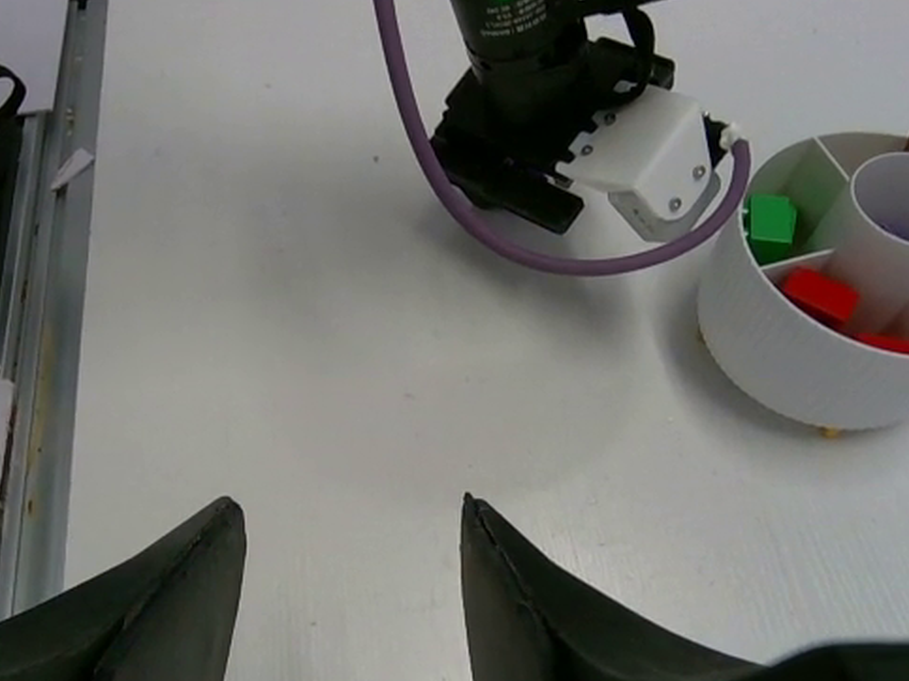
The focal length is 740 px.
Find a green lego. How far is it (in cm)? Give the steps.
Location: (768, 211)
Opposite edges: (746, 229), (795, 229)
Apparent size = 795 - 746 = 49 px
Physical size ≈ 2.4 cm
Distance = focal length · physical size / apparent size = 740 · 2.4 / 49 = 36.2 cm
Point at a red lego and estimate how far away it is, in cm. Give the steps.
Location: (827, 300)
Opposite edges: (785, 279), (851, 312)
Apparent size = √((851 - 785)² + (312 - 279)²) = 74 px
Physical size ≈ 3.4 cm
Distance = focal length · physical size / apparent size = 740 · 3.4 / 74 = 34.0 cm
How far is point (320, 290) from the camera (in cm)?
48.3
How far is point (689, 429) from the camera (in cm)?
42.6
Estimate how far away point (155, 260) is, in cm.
50.3
